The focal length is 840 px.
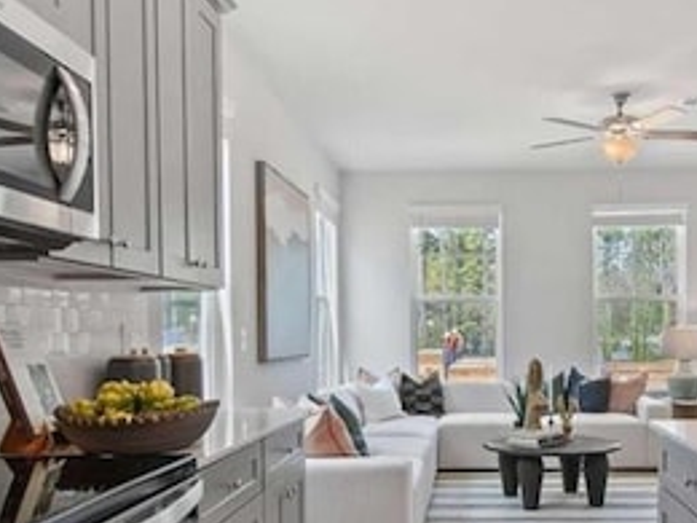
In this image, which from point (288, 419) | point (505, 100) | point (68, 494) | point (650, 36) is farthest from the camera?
point (505, 100)

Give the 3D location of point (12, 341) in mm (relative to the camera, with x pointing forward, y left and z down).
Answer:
(2436, 908, 231)

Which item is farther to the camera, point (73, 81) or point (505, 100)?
point (505, 100)

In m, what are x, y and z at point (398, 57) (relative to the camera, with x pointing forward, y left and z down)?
(4.87, -0.30, -1.13)

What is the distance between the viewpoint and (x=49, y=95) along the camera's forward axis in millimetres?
1890

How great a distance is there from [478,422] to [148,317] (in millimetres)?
4053

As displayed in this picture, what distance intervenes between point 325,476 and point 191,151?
1.71 metres

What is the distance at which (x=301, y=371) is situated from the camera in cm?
617

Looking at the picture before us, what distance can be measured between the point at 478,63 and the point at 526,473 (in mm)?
2536

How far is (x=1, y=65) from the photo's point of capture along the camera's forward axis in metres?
1.73

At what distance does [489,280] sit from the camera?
8.08 metres

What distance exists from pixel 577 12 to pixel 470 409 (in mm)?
4483

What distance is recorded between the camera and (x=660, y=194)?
7.91 metres

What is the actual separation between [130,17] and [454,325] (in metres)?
5.89

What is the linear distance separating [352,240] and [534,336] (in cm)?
199

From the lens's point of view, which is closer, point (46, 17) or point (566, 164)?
point (46, 17)

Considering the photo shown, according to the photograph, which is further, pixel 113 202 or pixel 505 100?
pixel 505 100

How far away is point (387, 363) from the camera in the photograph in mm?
8106

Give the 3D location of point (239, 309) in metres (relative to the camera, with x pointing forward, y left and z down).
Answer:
(4.66, 0.57, 0.27)

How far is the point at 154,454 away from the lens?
2071mm

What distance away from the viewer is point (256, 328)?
4901 millimetres

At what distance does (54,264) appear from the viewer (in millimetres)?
2345

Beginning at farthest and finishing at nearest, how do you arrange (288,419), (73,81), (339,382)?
(339,382)
(288,419)
(73,81)
